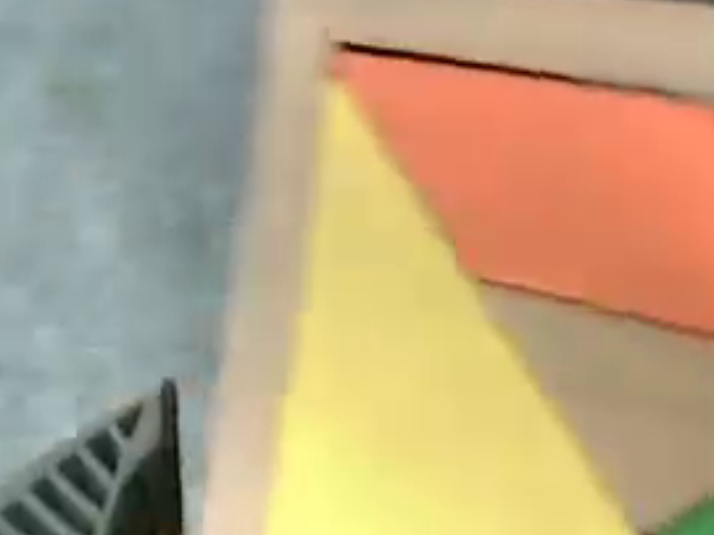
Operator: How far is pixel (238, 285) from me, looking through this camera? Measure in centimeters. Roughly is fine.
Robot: 17
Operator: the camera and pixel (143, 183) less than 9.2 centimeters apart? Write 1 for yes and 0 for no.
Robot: 0
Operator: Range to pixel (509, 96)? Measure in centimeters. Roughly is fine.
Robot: 15
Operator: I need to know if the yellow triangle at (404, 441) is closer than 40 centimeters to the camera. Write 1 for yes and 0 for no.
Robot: 1
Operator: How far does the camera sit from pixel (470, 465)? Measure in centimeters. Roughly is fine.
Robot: 16
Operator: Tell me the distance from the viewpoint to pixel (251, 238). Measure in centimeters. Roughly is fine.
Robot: 17
